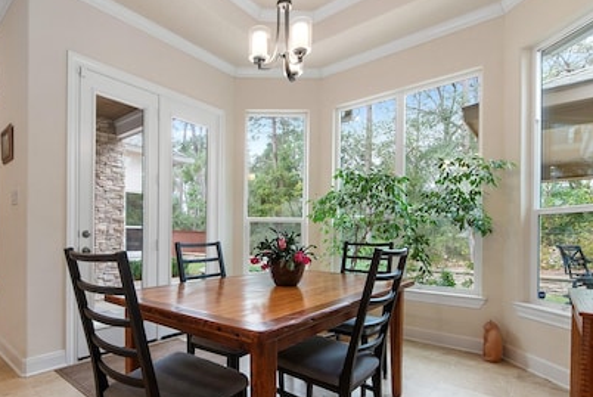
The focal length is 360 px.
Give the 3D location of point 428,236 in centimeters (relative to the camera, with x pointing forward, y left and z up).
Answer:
(363, -121, -39)

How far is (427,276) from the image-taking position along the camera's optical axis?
3.51 m

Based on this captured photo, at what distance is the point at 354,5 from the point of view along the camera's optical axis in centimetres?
361

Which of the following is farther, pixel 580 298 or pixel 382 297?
pixel 580 298

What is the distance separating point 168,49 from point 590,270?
3.82 meters

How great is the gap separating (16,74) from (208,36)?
5.67 ft

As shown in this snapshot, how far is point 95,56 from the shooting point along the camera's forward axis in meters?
2.79

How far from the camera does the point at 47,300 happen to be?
2.31m

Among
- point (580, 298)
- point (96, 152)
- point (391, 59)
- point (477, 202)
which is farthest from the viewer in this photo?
point (391, 59)

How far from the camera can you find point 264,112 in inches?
171

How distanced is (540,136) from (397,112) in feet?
4.04

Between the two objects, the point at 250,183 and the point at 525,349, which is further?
the point at 250,183

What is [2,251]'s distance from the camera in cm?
257

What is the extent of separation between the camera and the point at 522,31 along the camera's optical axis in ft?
10.7

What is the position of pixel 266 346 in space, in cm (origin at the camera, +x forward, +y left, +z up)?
(113, 11, -49)

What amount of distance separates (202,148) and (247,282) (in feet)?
7.11

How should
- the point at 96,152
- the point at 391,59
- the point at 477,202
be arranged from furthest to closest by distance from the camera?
the point at 391,59, the point at 477,202, the point at 96,152

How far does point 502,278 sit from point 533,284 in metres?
0.22

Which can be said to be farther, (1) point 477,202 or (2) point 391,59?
(2) point 391,59

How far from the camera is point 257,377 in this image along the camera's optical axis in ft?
3.65

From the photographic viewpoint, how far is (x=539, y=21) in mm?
3136

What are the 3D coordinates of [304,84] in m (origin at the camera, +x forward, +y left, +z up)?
(4.41, -0.04, 1.30)

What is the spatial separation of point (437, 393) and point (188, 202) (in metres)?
2.69
